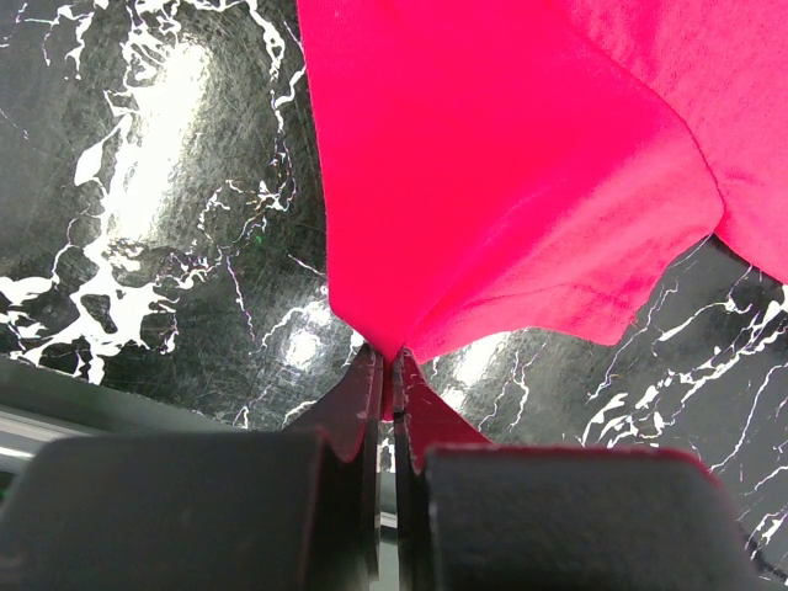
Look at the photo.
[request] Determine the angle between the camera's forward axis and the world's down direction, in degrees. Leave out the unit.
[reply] 25
